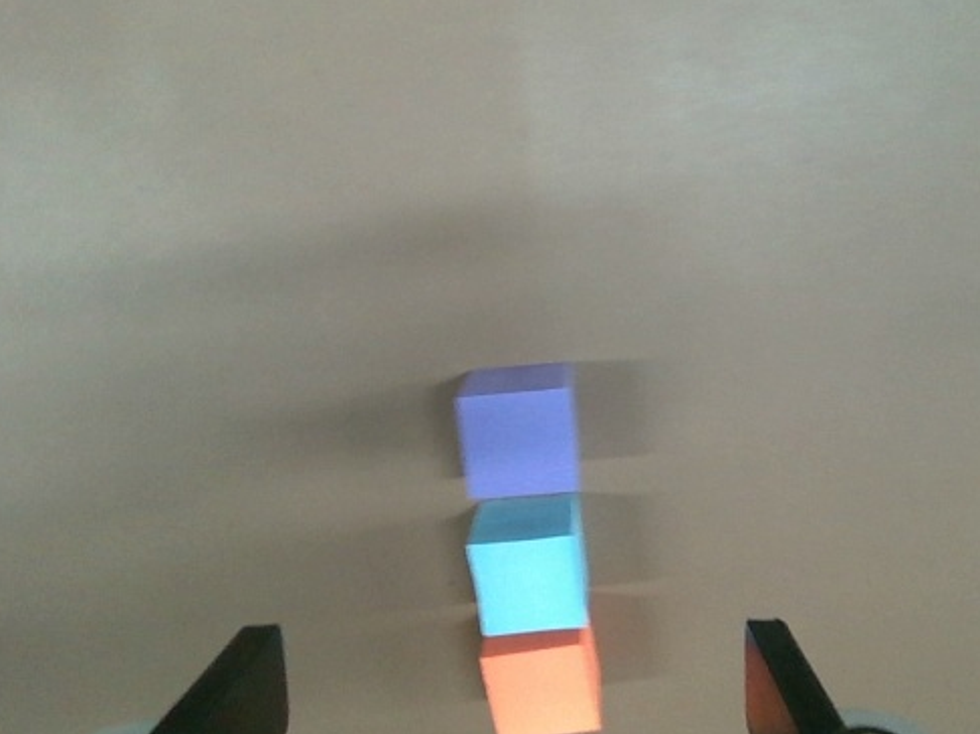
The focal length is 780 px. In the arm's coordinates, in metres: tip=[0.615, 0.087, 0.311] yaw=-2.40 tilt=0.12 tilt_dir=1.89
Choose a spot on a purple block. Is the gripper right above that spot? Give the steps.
Purple block: at (515, 412)
Spot straight below the gripper: (570, 330)
Gap right in the picture ≈ -0.028 m
Gap up in the picture ≈ -0.033 m
Picture right, in the arm's axes = (cos(yaw), sin(yaw)) = (cos(-2.40), sin(-2.40)) = (-0.737, -0.675)
Picture up, in the arm's axes = (-sin(yaw), cos(yaw)) = (0.675, -0.737)
Move = gap right × picture right + gap up × picture up = -0.028 × (-0.737, -0.675) + (-0.033) × (0.675, -0.737) = (-0.002, 0.043) m
Target = tip + move = (0.615, 0.087) + (-0.002, 0.043) = (0.613, 0.130) m
Distance to move = √((-0.002)² + 0.043²) = 0.043 m
Lined up (within 0.02 m)? 0.043 ≥ 0.02, so no
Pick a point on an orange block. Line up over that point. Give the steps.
Orange block: at (543, 680)
Spot straight below the gripper: (570, 330)
Gap right in the picture ≈ -0.017 m
Gap up in the picture ≈ -0.203 m
Picture right, in the arm's axes = (cos(yaw), sin(yaw)) = (cos(-2.40), sin(-2.40)) = (-0.737, -0.675)
Picture up, in the arm's axes = (-sin(yaw), cos(yaw)) = (0.675, -0.737)
Move = gap right × picture right + gap up × picture up = -0.017 × (-0.737, -0.675) + (-0.203) × (0.675, -0.737) = (-0.124, 0.161) m
Target = tip + move = (0.615, 0.087) + (-0.124, 0.161) = (0.491, 0.248) m
Distance to move = √((-0.124)² + 0.161²) = 0.203 m
Lined up to begin with (within 0.02 m)? 0.203 ≥ 0.02, so no
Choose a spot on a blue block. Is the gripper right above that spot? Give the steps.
Blue block: at (525, 547)
Spot straight below the gripper: (570, 330)
Gap right in the picture ≈ -0.025 m
Gap up in the picture ≈ -0.118 m
Picture right, in the arm's axes = (cos(yaw), sin(yaw)) = (cos(-2.40), sin(-2.40)) = (-0.737, -0.675)
Picture up, in the arm's axes = (-sin(yaw), cos(yaw)) = (0.675, -0.737)
Move = gap right × picture right + gap up × picture up = -0.025 × (-0.737, -0.675) + (-0.118) × (0.675, -0.737) = (-0.061, 0.104) m
Target = tip + move = (0.615, 0.087) + (-0.061, 0.104) = (0.554, 0.191) m
Distance to move = √((-0.061)² + 0.104²) = 0.121 m
Lined up (within 0.02 m)? 0.121 ≥ 0.02, so no
